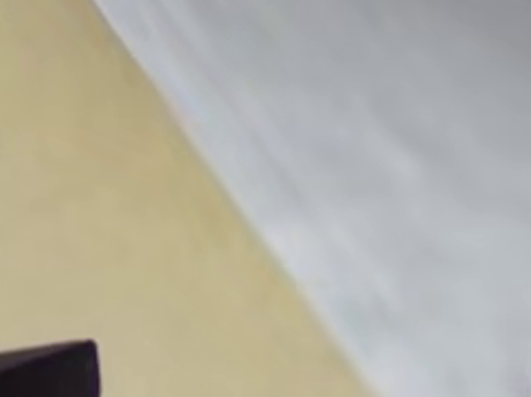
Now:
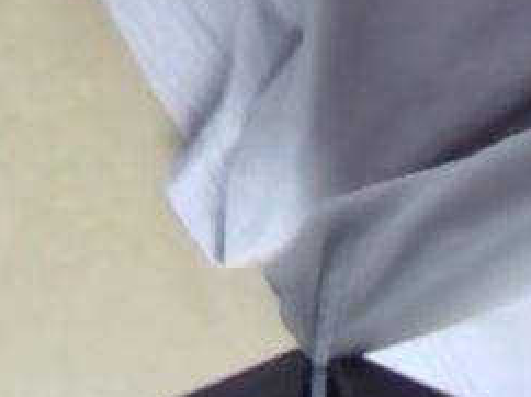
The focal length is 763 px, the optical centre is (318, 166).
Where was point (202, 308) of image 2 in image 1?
out of view
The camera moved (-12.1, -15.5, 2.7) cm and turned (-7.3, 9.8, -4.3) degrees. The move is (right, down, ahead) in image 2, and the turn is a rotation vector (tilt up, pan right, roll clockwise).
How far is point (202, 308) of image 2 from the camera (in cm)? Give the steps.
In image 1: out of view, so can't triangulate
Depth ≈ 20.8 cm
